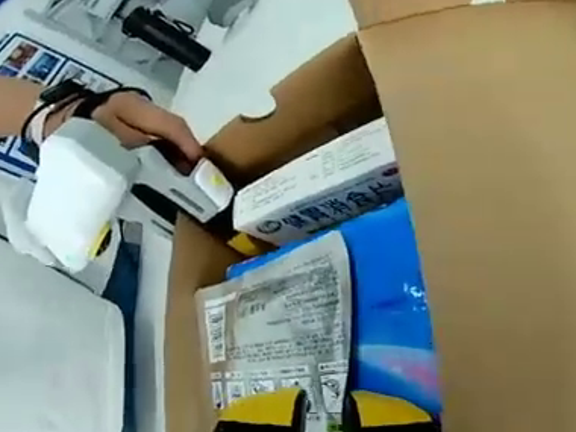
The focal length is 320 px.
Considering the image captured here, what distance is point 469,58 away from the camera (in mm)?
104

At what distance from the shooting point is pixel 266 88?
0.393m

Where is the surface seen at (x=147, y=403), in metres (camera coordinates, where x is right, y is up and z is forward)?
(-0.190, -0.239, 0.338)

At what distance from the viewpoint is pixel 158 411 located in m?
0.314

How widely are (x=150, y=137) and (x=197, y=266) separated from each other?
0.092 metres

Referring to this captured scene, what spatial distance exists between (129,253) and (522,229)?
20.33 inches

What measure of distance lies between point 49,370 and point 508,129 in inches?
20.11

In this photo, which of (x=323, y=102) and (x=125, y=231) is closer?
(x=323, y=102)

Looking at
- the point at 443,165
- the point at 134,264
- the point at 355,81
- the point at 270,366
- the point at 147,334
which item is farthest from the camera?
the point at 134,264

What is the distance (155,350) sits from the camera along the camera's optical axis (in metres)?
0.359

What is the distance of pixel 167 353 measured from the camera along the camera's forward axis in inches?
6.59

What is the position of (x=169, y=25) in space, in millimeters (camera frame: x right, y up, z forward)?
(-268, 428, 584)

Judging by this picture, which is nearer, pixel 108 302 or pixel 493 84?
pixel 493 84

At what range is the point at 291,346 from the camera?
0.447 ft

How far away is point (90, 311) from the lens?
39.1 centimetres

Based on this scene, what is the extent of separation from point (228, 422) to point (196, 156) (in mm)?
163

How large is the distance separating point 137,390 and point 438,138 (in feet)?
1.537

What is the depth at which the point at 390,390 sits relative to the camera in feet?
0.335

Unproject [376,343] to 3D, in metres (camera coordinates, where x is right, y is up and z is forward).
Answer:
(0.034, -0.049, 0.113)

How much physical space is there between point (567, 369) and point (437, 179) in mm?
68

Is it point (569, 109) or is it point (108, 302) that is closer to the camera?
point (569, 109)

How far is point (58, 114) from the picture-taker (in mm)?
196

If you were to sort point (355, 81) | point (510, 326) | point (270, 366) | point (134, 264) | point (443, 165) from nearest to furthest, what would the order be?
point (510, 326) < point (443, 165) < point (270, 366) < point (355, 81) < point (134, 264)
